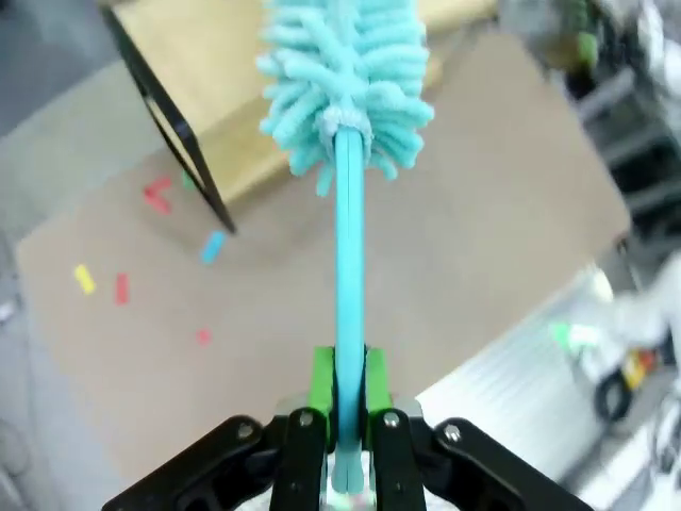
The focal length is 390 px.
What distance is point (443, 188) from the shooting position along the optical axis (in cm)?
68.4

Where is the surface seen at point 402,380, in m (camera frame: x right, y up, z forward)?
(0.094, -0.198, 0.623)

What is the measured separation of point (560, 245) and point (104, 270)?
863mm

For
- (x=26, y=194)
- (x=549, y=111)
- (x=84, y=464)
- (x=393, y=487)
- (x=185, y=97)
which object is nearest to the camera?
(x=393, y=487)

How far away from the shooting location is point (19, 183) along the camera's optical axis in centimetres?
135.7

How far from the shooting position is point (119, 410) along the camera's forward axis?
0.536 metres

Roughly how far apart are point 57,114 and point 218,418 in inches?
70.96

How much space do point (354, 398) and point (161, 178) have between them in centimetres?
60.2

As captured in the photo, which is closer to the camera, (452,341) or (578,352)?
(452,341)

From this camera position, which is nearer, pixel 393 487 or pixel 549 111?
pixel 393 487

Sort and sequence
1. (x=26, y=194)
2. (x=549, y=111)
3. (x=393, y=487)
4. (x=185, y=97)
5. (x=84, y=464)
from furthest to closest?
(x=26, y=194), (x=84, y=464), (x=549, y=111), (x=185, y=97), (x=393, y=487)

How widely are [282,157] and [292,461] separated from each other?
433 millimetres

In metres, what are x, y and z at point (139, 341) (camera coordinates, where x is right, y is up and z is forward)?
(-0.336, -0.129, 0.559)

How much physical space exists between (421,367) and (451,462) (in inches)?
22.09

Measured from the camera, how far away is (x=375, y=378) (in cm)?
12.7

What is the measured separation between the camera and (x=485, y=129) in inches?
28.50

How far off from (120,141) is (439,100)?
1434mm

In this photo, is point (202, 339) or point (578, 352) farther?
point (578, 352)

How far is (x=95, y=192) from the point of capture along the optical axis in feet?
1.891

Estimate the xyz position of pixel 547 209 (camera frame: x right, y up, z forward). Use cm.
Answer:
(41.6, 10.9, 72.3)

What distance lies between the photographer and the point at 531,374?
815 millimetres

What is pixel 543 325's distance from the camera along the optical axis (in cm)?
83.7

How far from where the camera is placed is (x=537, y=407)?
2.653 feet
